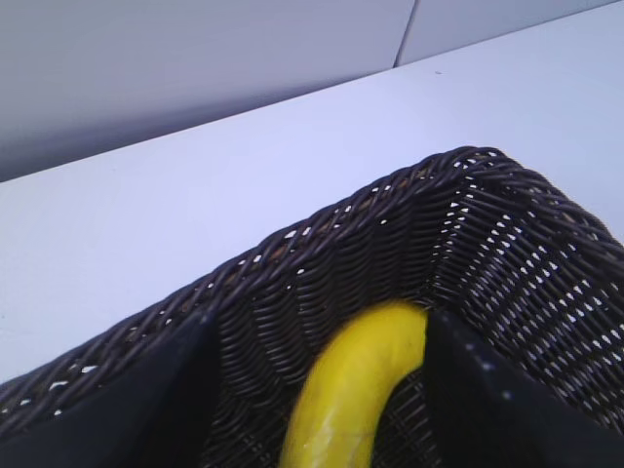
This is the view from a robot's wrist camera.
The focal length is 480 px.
### What depth would a depth sensor at the camera report for pixel (527, 413) (inches)? A rough figure will do. Return JSON.
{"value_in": 3}

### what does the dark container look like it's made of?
It looks like woven wicker or a wicker-style plastic, in dark brown or black.

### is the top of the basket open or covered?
open, no cover

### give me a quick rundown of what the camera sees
A dark woven basket sits on a white surface, with a curved yellow object that looks like a banana inside it. Dark, blurry shapes that are probably the gripper fingers show at the bottom of the frame. A pale vertical surface runs behind the white one.

### Depth ordering question: pixel (141, 193) in front of pixel (417, 68) relative to the camera? Return JSON.
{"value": true}

### How far away does the spot near (390, 210) sit from the point where this was shot (inches)? A rough figure will do. Return JSON.
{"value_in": 9}

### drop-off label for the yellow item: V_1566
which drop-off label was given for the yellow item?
The drop-off label for the yellow item is V_1566.

### At what distance from the camera does pixel (235, 354) appear (inches)? A rough figure will do. Return JSON.
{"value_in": 9}

